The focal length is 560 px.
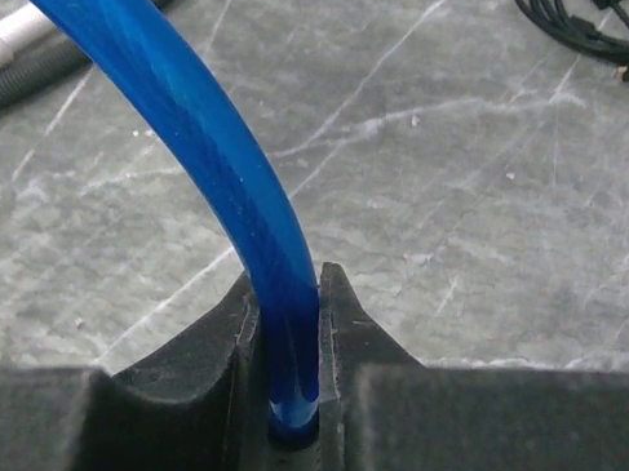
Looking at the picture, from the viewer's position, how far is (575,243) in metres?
0.351

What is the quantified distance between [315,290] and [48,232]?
34.6 cm

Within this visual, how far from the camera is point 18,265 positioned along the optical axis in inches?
15.44

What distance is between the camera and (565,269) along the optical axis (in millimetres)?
346

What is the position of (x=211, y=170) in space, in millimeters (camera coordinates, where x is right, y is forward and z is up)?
(-16, 88, 10)

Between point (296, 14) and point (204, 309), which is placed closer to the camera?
point (204, 309)

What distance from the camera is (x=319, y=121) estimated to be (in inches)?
15.98

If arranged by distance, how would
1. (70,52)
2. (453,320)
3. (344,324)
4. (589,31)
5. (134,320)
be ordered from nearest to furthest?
(344,324) < (453,320) < (134,320) < (589,31) < (70,52)

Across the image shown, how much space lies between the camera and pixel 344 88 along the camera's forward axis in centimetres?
41.4

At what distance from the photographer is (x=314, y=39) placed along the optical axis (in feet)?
1.426

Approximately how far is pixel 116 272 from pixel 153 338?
0.054m

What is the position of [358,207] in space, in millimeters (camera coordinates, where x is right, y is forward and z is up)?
(29, 378, 20)

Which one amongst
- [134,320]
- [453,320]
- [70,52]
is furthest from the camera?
[70,52]

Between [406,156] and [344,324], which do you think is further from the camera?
[406,156]

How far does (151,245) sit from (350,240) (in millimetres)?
136

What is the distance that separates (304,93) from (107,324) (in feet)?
0.699

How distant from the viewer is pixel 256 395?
0.328ft

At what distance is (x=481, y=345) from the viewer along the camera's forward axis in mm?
336

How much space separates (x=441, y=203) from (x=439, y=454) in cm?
35.0

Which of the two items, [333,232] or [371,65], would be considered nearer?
[333,232]

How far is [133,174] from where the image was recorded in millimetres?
408

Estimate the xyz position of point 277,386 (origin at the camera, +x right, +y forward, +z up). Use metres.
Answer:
(-0.008, 0.116, -0.031)

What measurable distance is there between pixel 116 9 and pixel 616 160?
0.371 meters
